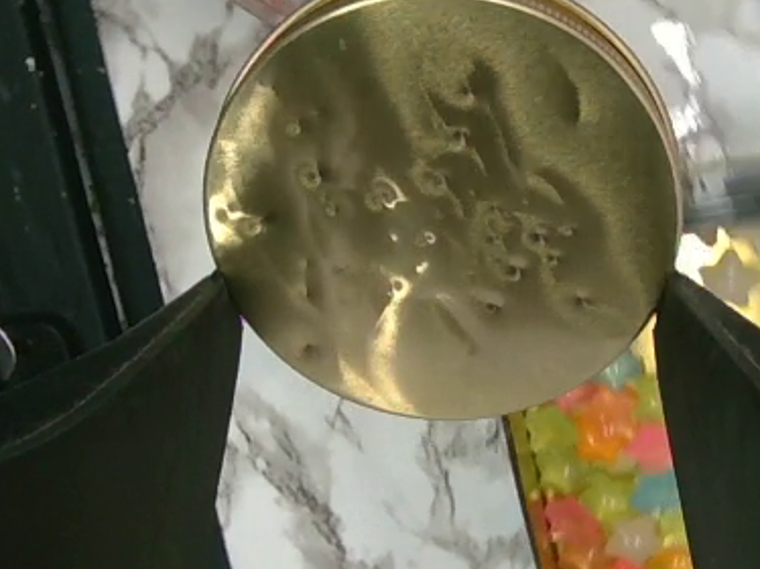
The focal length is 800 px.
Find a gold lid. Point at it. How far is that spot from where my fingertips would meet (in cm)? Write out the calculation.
Where the fingertips would meet: at (450, 294), depth ~ 14.9 cm
Gold lid: at (444, 183), depth ~ 13.3 cm
Forward = object depth - fingertip depth = 13.3 - 14.9 = -1.6 cm
Right of the fingertips ~ 0.0 cm
Down from the fingertips ~ -2.1 cm
Straight-line distance = sqrt(forward**2 + right**2 + down**2) = sqrt((-1.6)**2 + 0.0**2 + (-2.1)**2) = 2.6 cm
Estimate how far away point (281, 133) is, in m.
0.13
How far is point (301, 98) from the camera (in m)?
0.13
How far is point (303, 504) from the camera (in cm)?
32.2
